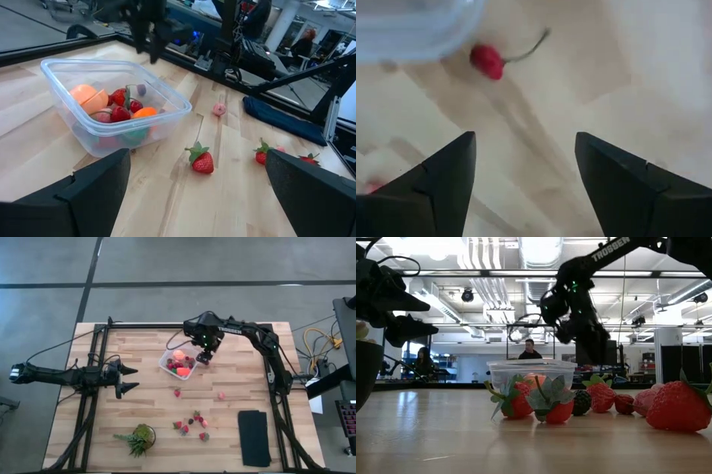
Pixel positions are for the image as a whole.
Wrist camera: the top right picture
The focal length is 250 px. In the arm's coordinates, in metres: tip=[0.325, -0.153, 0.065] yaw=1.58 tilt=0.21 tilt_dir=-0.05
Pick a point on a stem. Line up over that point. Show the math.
Stem: at (527, 53)
Where the gripper would land: (526, 73)
Offset right in the picture ~ -0.001 m
Offset up in the picture ~ 0.014 m
Picture right, in the arm's axes = (cos(yaw), sin(yaw)) = (cos(1.58), sin(1.58)) = (-0.009, 1.000)
Picture up, in the arm's axes = (-sin(yaw), cos(yaw)) = (-1.000, -0.009)
Move = offset right * picture right + offset up * picture up = -0.001 * (-0.009, 1.000) + 0.014 * (-1.000, -0.009) = (-0.014, -0.001) m
Goal = tip + move = (0.325, -0.153) + (-0.014, -0.001) = (0.311, -0.154) m
Distance to move = sqrt((-0.014)**2 + (-0.001)**2) = 0.014 m
Lined up to begin with (within 0.02 m)? 0.014 < 0.02, so yes
